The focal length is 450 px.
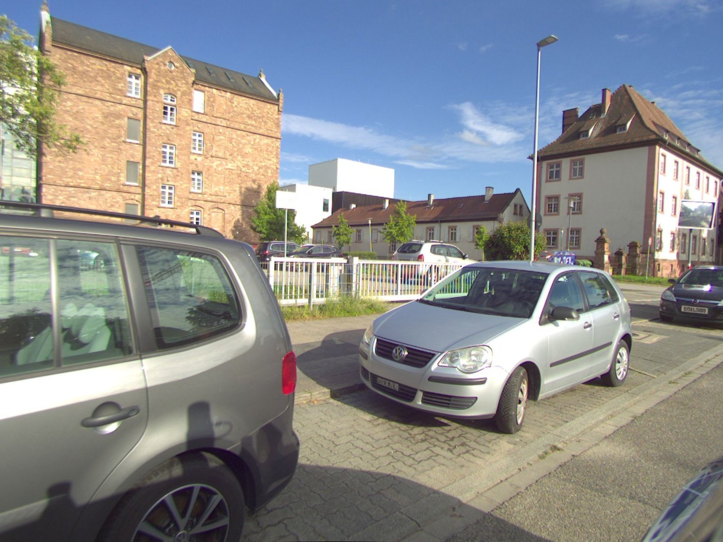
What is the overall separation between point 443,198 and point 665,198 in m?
25.2

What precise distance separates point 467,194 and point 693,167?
22.8 metres

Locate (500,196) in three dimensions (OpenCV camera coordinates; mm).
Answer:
(16444, -8475, 54096)

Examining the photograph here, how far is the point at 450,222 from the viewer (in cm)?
5642

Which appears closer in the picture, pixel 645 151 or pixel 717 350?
pixel 717 350

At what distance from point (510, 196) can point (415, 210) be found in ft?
45.4

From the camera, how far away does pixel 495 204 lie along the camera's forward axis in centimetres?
5340

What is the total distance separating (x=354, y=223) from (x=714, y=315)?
198ft

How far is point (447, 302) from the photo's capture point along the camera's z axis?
15.9 feet

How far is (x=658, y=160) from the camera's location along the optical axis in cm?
3995

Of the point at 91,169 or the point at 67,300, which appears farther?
the point at 91,169

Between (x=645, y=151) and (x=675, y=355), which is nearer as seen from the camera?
(x=675, y=355)

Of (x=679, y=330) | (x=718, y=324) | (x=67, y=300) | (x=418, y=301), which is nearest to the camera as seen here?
(x=67, y=300)

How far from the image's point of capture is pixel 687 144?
160 feet

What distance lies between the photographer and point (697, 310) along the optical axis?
1135cm

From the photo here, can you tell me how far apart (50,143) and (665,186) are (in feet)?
155

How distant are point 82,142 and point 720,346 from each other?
11.3m

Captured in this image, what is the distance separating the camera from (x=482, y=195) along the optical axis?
2216 inches

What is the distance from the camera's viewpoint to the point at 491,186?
54849 mm

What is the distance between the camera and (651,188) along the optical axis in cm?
4026

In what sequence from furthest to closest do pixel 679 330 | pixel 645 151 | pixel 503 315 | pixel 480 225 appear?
pixel 480 225 → pixel 645 151 → pixel 679 330 → pixel 503 315

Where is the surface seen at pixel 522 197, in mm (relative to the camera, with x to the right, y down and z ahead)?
(18567, -8211, 53015)

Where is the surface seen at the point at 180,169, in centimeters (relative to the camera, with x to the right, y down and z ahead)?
(-1754, -944, 4233)
